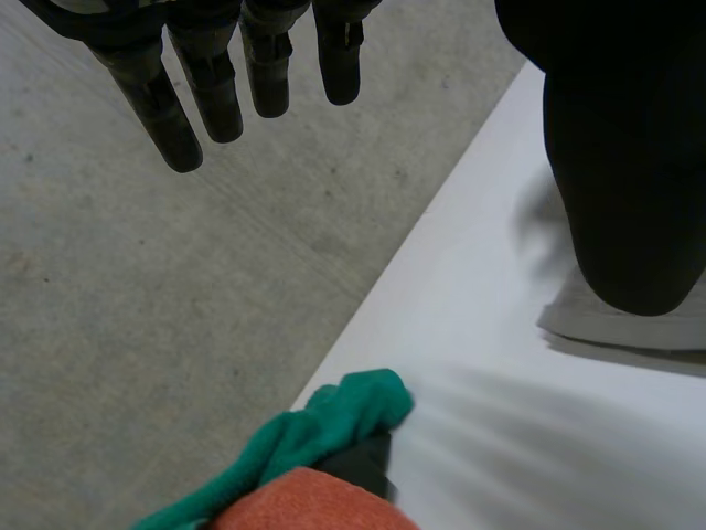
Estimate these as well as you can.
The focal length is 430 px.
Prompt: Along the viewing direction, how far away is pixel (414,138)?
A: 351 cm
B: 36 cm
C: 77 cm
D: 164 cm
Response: C

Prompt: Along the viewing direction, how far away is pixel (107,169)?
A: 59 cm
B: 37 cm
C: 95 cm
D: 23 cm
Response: A

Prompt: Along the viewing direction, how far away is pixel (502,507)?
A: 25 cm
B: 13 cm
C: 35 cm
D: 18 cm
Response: A

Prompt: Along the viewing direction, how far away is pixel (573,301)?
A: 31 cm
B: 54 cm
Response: A

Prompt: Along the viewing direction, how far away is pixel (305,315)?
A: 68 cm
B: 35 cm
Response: A

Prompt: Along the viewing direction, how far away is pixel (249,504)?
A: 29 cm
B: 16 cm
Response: A

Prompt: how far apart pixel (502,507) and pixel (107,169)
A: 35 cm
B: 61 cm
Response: B

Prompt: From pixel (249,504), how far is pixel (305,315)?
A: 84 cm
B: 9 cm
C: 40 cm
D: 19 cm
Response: C

